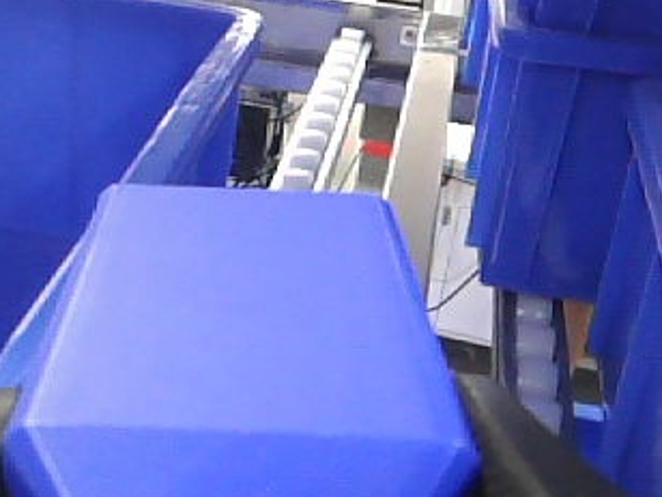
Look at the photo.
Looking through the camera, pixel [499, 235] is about 66.9 cm away.
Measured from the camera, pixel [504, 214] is 66.1 cm away.
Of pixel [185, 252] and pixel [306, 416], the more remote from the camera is pixel [185, 252].
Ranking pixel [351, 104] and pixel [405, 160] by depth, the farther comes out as pixel [351, 104].
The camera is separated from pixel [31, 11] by 60.1 cm.
